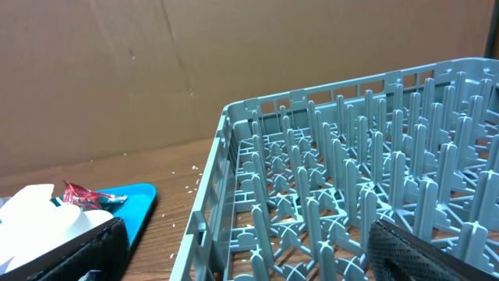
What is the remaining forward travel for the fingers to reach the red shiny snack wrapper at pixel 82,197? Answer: Approx. 26.9 cm
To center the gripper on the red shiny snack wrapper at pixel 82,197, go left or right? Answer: Left
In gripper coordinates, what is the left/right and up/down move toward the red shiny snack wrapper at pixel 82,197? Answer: Left: 27.9 cm, then down: 19.3 cm
